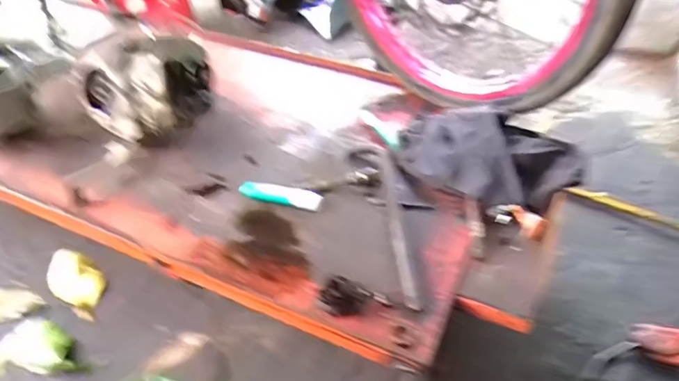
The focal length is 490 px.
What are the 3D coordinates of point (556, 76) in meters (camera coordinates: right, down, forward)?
(0.304, -0.159, 0.691)

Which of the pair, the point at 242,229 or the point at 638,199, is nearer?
the point at 242,229

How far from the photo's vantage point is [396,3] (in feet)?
2.68

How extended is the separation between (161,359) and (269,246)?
0.23m

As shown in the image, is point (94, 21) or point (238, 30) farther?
point (238, 30)

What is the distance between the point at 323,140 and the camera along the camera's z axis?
0.81m

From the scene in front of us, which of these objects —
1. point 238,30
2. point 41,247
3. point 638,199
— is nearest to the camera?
point 41,247

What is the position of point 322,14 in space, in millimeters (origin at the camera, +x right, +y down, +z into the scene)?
(-56, -583, 1632)

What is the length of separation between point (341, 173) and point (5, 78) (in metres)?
0.57

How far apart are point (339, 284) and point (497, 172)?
0.967 feet

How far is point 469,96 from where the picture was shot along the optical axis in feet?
2.84

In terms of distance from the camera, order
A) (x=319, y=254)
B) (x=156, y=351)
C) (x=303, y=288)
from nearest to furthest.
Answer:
(x=303, y=288), (x=319, y=254), (x=156, y=351)

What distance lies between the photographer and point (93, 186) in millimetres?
673

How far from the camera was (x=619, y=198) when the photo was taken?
97.6cm

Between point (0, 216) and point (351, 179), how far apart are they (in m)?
0.65

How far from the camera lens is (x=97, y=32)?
1077mm

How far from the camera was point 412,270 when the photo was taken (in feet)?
1.91

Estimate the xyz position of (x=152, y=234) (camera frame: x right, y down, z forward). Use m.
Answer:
(-0.238, 0.056, 0.626)

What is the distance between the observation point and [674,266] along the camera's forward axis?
0.84m

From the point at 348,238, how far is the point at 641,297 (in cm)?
50.3

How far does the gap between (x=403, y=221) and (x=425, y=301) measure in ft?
0.44

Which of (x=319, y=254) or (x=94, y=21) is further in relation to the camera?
(x=94, y=21)

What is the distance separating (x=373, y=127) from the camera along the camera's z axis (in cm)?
83.5
